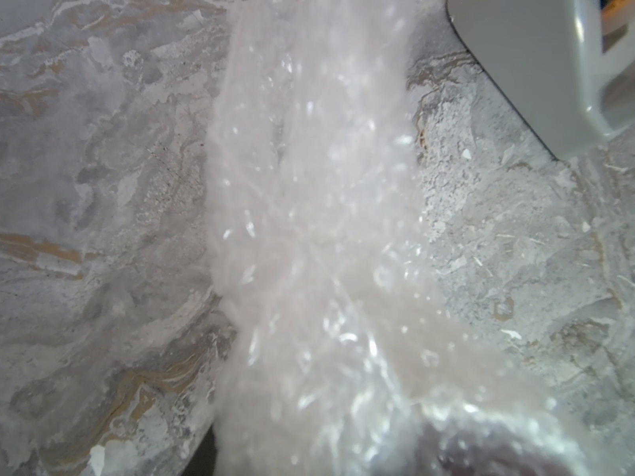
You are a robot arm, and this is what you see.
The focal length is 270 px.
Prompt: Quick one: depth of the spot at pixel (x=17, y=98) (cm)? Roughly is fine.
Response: 11 cm.

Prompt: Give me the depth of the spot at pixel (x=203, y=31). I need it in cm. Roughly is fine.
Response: About 14 cm from the camera.

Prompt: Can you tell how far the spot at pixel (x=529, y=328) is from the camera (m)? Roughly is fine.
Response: 0.16 m.

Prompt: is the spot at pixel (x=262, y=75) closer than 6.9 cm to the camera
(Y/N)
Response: N

